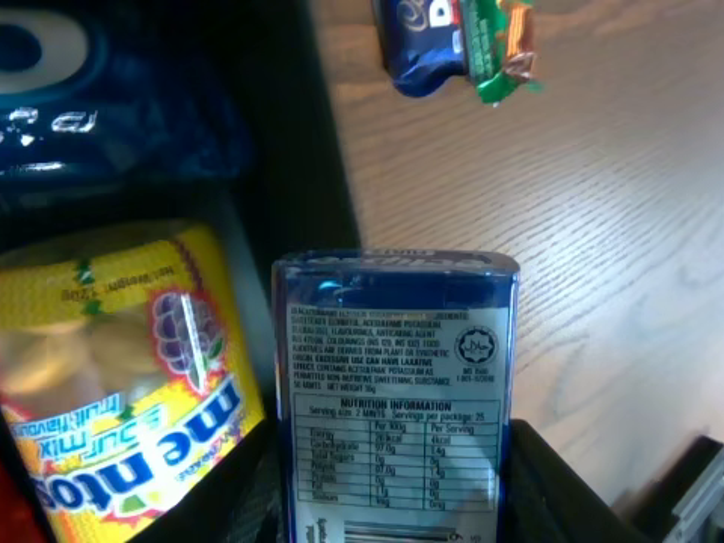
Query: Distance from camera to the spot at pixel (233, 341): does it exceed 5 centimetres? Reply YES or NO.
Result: YES
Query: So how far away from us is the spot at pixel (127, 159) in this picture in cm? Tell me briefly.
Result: Around 11.8 centimetres.
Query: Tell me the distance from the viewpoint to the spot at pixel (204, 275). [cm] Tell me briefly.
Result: 12.2 centimetres or so.
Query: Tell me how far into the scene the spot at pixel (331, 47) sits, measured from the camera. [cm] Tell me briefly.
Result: I'd say 17.8 centimetres.
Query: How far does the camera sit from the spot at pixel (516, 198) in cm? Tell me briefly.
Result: Depth: 24.7 centimetres.
